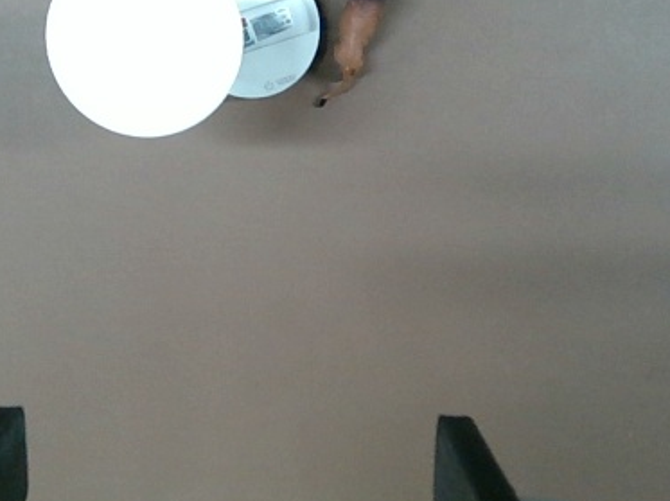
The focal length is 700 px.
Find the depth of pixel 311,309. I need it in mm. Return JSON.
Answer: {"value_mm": 676}
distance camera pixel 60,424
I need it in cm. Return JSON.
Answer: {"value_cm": 69.5}
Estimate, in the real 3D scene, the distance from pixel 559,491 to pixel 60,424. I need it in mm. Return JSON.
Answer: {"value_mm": 503}
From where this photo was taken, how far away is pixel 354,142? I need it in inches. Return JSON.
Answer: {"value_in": 25.2}
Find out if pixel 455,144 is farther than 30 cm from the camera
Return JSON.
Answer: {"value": true}
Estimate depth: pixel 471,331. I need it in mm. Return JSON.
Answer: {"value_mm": 687}
